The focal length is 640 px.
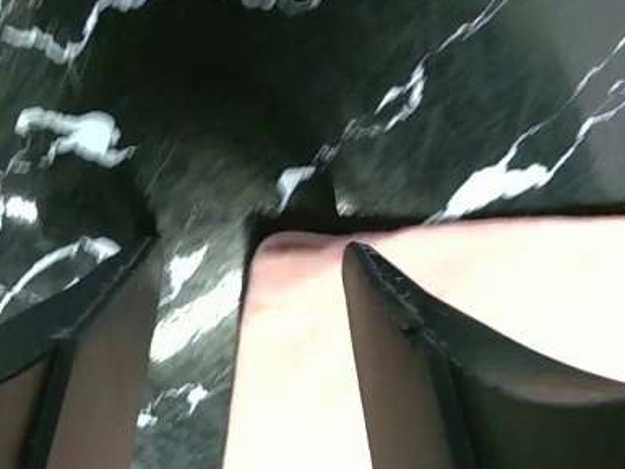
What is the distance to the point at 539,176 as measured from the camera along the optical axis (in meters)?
0.17

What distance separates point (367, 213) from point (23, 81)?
0.09 meters

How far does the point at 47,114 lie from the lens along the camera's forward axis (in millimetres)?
125

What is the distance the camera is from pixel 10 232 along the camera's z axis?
0.451 feet

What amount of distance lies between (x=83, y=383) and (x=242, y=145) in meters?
0.07

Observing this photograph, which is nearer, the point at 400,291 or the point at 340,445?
the point at 400,291

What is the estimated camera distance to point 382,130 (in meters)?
0.15

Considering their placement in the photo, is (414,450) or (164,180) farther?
(164,180)

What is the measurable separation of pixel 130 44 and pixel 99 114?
0.02m

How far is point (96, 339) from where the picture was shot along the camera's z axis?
0.302 ft

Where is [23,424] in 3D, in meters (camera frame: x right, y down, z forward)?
(-0.030, 0.020, 0.064)

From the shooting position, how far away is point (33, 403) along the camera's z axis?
0.07 metres

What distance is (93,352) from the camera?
0.295 feet

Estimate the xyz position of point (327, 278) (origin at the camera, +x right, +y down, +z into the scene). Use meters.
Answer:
(0.004, 0.011, 0.167)

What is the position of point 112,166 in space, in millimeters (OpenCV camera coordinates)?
(-44, -15, 135)

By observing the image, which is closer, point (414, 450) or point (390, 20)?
point (414, 450)

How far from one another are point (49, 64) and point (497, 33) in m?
0.10

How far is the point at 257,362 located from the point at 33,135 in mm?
87

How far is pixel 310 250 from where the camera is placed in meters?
0.16

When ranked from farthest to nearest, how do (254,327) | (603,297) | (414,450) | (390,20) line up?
(603,297)
(254,327)
(390,20)
(414,450)

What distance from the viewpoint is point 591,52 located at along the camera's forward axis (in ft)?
0.49

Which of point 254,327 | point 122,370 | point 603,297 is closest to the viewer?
point 122,370
